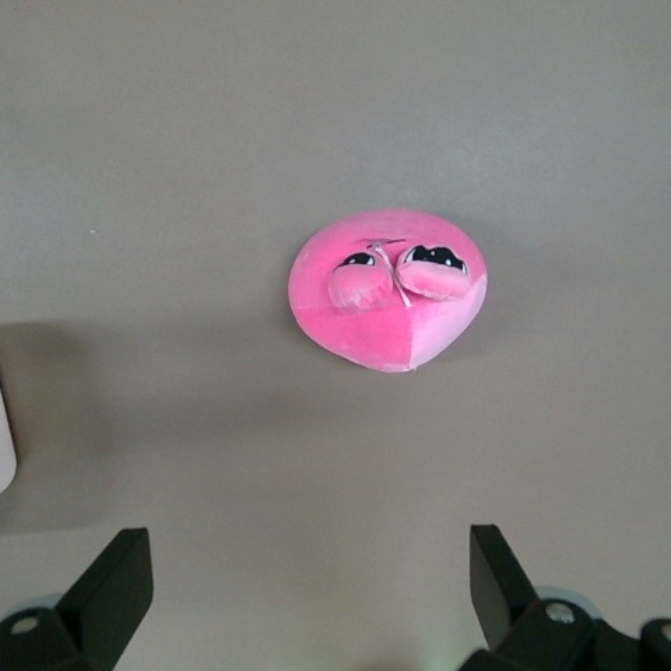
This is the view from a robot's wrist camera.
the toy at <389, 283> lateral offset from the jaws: right: 4.4 cm
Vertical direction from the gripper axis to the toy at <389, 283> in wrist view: up
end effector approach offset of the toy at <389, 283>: 24.9 cm
